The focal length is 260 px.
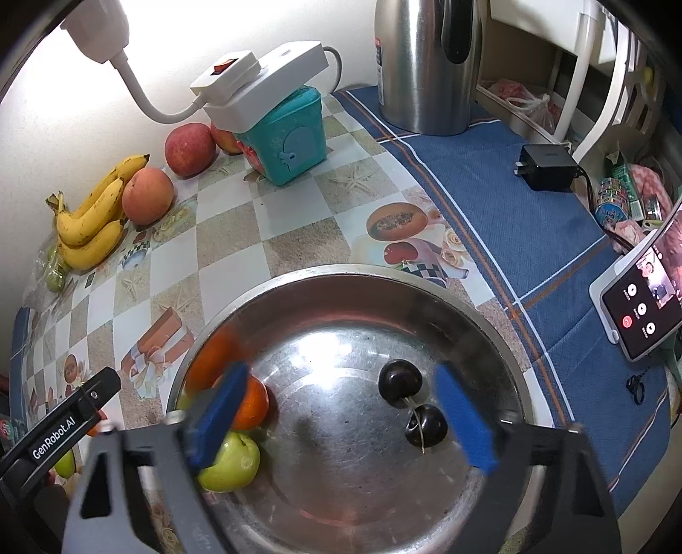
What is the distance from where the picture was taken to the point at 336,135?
0.916 feet

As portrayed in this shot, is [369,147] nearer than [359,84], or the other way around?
[369,147]

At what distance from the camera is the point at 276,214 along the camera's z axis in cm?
23.3

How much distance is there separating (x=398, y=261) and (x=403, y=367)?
84 mm

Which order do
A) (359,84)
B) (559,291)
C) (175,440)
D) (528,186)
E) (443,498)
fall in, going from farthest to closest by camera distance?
(359,84)
(528,186)
(559,291)
(443,498)
(175,440)

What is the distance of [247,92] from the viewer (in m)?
0.142

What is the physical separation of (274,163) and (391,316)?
0.579 feet

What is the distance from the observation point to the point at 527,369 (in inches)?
5.84

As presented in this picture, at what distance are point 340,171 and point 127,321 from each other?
277 millimetres

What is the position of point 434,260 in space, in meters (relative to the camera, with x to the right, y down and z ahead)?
(0.074, -0.025, 0.194)

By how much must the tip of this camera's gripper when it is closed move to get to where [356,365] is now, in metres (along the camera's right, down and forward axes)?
(0.010, 0.012, 0.042)

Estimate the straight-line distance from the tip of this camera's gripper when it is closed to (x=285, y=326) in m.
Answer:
0.064

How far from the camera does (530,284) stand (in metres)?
0.175

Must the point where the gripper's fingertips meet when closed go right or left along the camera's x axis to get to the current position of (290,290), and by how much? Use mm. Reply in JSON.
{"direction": "left", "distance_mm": 33}

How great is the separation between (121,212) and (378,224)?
0.349 m

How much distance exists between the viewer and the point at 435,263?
192mm

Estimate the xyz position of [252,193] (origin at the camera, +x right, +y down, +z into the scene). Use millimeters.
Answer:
(-92, -105, 252)

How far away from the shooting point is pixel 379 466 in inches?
5.59

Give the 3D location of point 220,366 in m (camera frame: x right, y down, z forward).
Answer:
(-0.083, 0.052, 0.165)

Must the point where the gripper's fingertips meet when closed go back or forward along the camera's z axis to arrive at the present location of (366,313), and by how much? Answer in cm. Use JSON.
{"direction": "forward", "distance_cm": 4.5}

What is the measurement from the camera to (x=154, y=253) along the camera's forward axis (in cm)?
23.8

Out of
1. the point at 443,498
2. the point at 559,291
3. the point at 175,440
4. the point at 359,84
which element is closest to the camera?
the point at 175,440

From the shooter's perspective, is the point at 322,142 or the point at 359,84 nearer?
the point at 322,142

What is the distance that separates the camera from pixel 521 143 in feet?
0.817

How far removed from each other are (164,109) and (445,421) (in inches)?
19.43

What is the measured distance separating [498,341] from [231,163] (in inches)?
13.50
